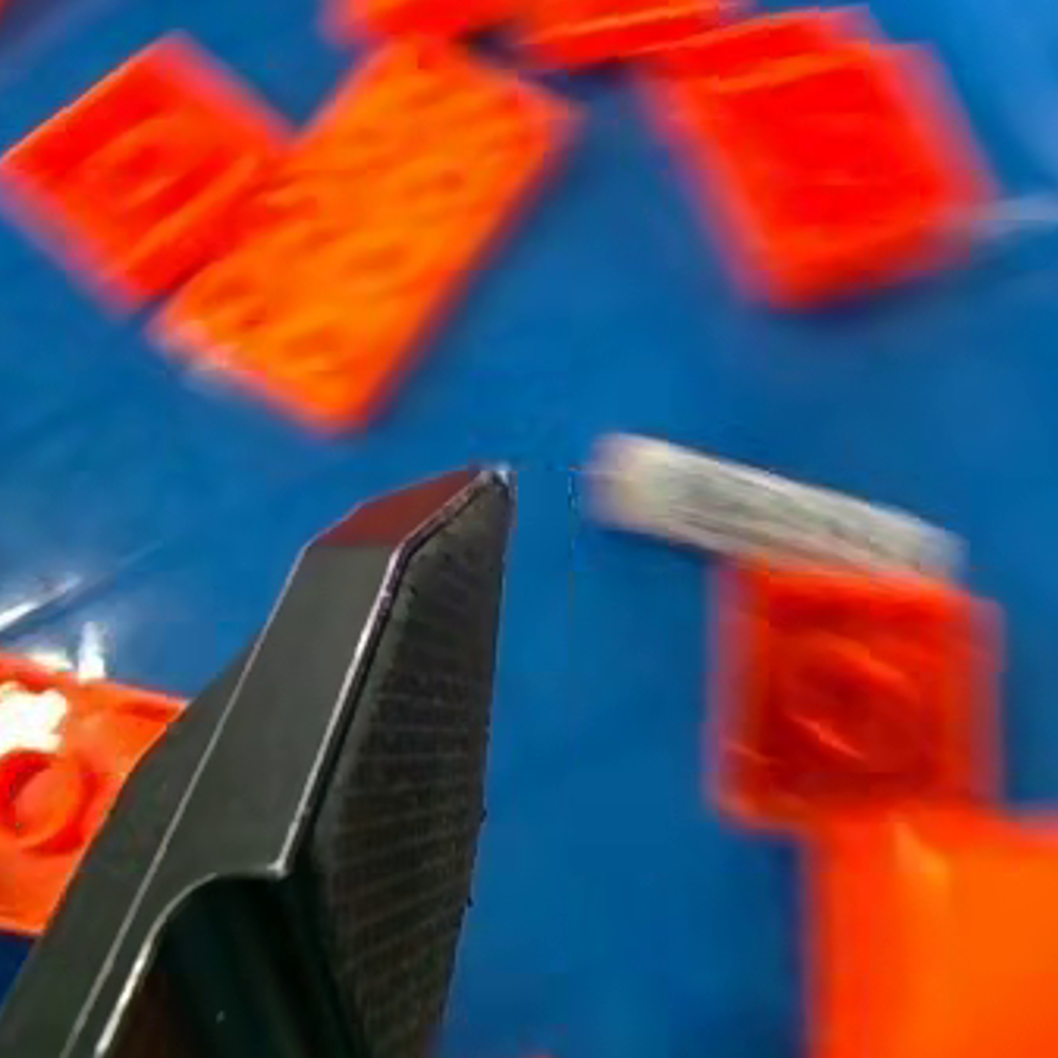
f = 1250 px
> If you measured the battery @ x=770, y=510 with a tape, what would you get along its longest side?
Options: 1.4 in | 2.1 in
2.1 in
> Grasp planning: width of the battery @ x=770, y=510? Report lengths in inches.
0.5 in.
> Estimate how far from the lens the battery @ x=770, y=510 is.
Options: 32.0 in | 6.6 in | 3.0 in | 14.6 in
6.6 in
